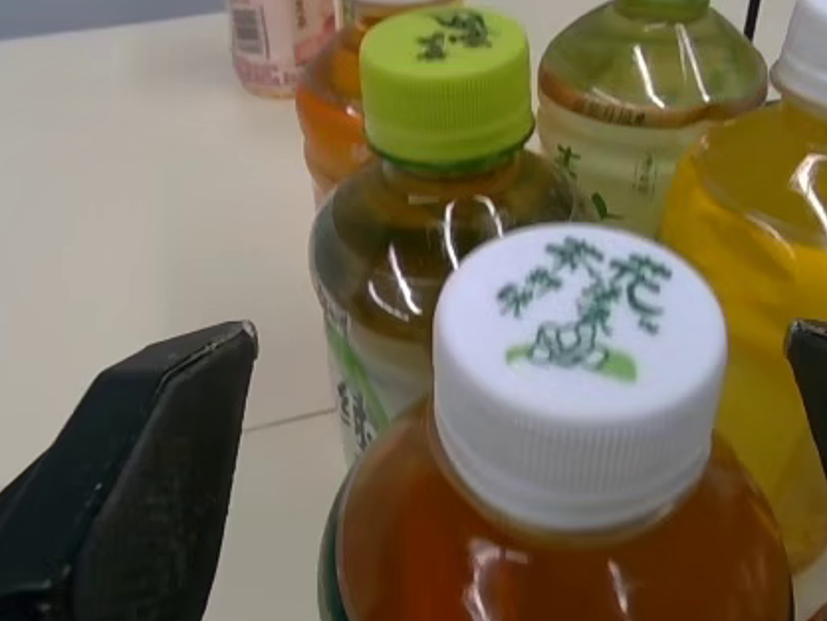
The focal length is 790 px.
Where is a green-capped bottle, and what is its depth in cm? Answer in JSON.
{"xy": [457, 181], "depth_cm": 13.7}
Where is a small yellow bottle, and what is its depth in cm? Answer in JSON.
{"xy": [814, 205], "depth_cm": 14.3}
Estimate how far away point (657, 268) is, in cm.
8.4
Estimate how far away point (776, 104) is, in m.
0.157
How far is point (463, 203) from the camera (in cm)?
13.9
